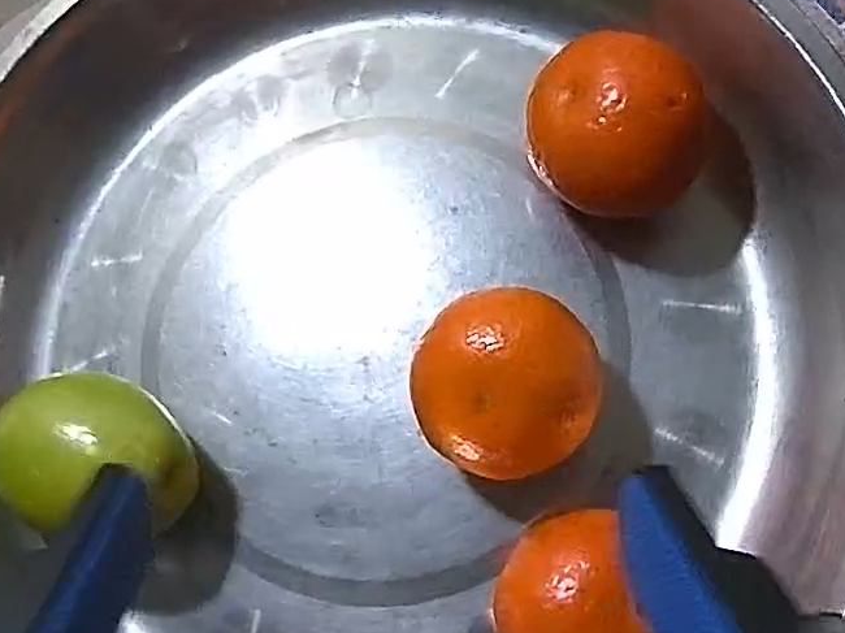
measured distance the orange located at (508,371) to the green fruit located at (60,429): 9.0 cm
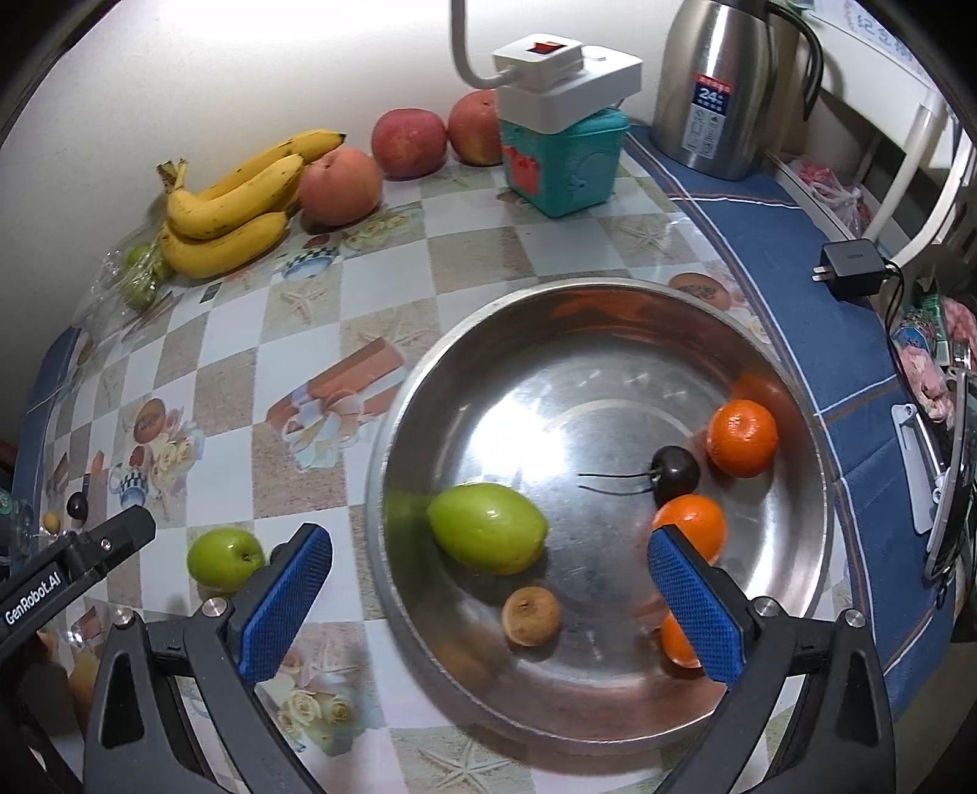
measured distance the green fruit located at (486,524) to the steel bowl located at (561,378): 9.5 cm
